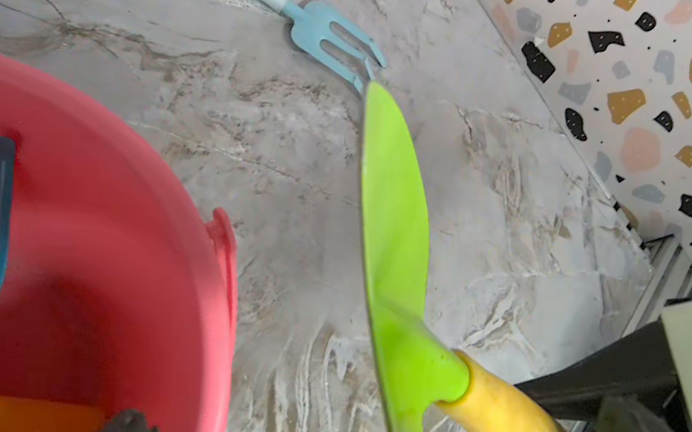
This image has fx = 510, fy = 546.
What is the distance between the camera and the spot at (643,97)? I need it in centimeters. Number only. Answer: 61.4
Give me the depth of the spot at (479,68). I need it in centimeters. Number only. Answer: 58.3
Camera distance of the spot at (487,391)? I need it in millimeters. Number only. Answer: 167
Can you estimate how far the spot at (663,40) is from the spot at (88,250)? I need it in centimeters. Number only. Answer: 62.7
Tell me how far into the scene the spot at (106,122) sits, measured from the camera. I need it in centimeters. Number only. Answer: 19.5
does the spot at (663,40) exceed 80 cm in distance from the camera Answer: nope
